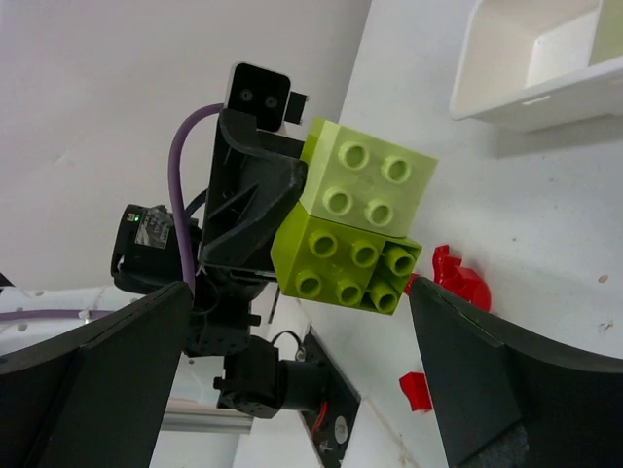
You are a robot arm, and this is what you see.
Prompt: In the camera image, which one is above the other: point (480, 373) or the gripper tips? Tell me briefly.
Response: In the camera image, the gripper tips are above point (480, 373).

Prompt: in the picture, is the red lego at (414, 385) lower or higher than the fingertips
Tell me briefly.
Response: The red lego at (414, 385) is lower in the picture.

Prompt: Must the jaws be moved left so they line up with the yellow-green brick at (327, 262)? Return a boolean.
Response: false

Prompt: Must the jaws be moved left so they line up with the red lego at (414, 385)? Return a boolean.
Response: false

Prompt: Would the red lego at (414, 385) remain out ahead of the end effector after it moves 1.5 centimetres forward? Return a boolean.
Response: true

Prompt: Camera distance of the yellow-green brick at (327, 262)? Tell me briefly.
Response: The depth at the yellow-green brick at (327, 262) is 13.8 centimetres.

